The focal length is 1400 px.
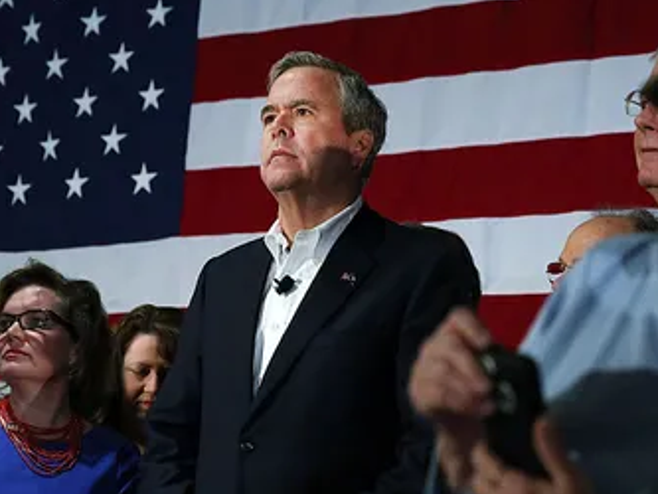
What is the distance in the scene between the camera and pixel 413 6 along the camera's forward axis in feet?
13.8

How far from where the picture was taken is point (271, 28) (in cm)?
447

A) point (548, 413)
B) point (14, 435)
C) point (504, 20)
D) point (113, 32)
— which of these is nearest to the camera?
point (548, 413)

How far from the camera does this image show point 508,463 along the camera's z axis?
0.88 m

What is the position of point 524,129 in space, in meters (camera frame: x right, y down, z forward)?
(0.54, -0.33, 3.90)

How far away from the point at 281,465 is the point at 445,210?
1.65 meters

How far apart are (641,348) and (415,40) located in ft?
10.9

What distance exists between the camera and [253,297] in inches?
106

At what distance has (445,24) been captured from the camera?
4123 mm

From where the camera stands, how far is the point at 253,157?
14.4 ft

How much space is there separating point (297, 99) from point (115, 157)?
1.92 meters

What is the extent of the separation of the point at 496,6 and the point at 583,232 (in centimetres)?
129

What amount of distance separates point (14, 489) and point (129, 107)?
1.91 metres

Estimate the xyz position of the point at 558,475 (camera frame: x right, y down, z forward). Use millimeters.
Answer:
(143, 143, 884)

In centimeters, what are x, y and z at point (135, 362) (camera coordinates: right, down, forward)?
(-50, 30, 363)

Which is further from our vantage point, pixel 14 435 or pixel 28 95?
pixel 28 95

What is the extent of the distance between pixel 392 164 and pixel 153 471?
1657 mm

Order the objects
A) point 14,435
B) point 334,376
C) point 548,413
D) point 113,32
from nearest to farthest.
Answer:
point 548,413 < point 334,376 < point 14,435 < point 113,32

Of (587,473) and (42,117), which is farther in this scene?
(42,117)

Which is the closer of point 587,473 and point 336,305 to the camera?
point 587,473

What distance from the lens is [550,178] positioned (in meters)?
3.82

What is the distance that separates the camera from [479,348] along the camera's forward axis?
0.84 m

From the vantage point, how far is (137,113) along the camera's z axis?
4.68 meters
